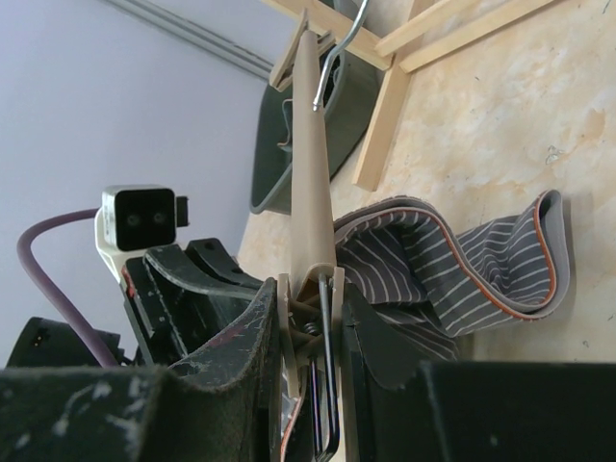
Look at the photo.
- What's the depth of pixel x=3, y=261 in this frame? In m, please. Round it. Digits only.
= 0.70
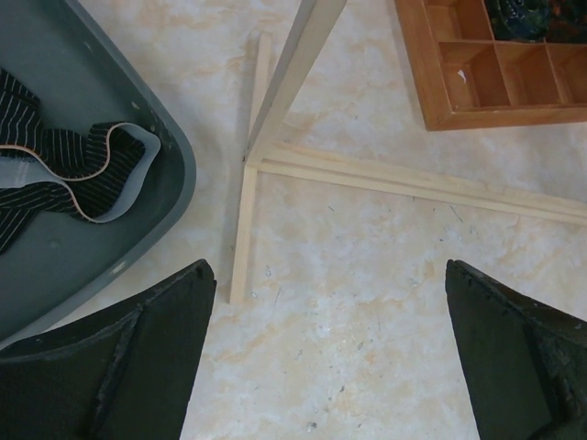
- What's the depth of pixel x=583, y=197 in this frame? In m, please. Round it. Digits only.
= 0.50
